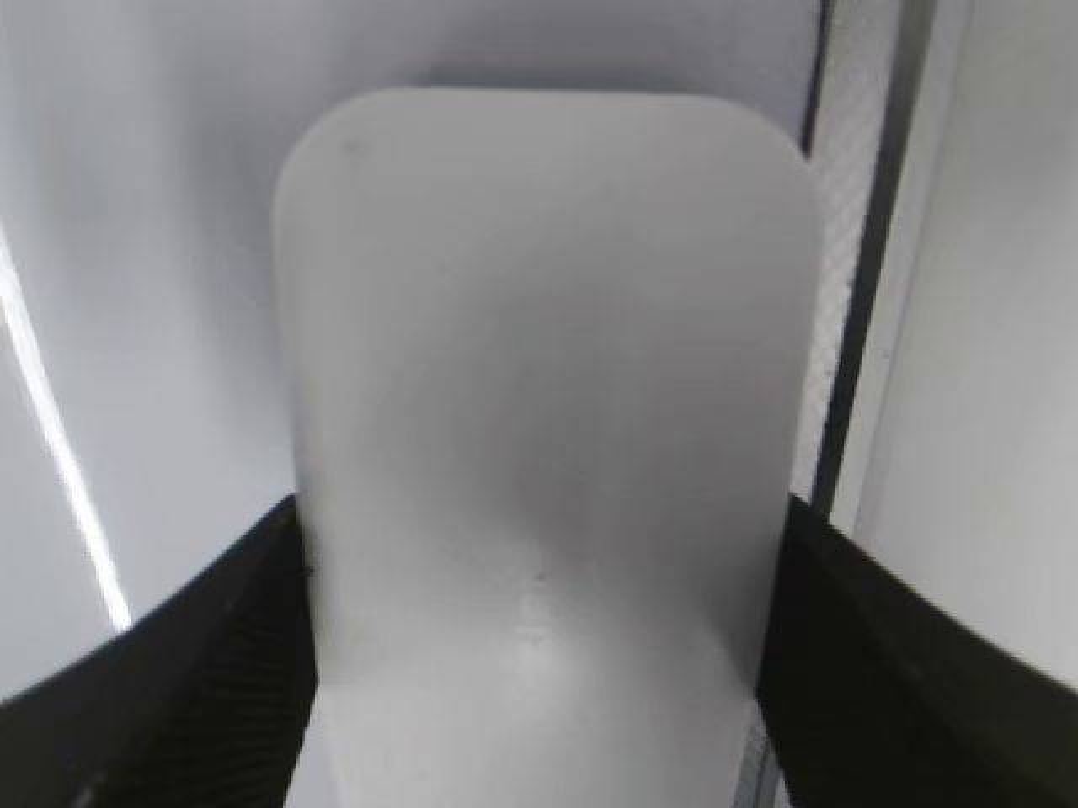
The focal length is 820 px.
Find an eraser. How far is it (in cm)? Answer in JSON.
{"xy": [541, 335], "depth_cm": 8.8}
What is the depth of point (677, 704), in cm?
10.5
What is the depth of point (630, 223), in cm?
8.3
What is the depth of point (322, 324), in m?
0.09
